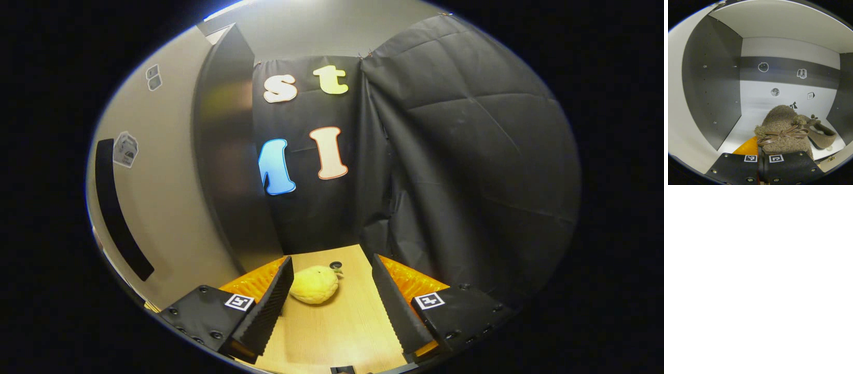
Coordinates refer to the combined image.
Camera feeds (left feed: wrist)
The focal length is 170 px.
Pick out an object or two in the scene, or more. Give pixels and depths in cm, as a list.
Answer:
- yellow fruit (314, 284): 43.7 cm

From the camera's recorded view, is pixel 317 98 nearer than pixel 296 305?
No

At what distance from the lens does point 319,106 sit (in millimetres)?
807

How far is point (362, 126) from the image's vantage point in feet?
2.83

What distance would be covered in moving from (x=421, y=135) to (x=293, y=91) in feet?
2.36

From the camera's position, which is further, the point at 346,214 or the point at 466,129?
the point at 346,214

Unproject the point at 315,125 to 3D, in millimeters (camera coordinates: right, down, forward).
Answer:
(-91, -396, 821)

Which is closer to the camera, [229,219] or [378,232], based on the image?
[229,219]

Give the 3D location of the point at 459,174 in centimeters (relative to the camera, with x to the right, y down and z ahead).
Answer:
(40.9, -5.9, 42.0)

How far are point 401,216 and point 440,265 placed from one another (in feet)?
1.18

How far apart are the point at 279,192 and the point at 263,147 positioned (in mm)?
261

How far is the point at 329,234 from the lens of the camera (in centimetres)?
92.0

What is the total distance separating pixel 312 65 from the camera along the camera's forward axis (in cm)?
75.3

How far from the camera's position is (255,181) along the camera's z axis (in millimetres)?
489

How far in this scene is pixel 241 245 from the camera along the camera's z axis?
0.31 meters

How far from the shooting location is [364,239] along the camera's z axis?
944 millimetres

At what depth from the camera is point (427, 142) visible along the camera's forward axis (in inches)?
20.87

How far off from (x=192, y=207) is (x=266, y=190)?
55.3 centimetres
